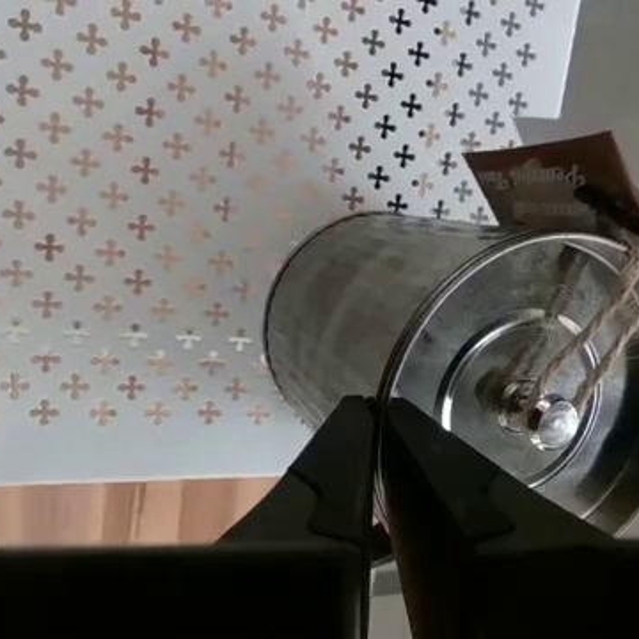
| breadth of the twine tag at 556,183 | 1.9 cm. |
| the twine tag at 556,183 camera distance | 12.2 cm. |
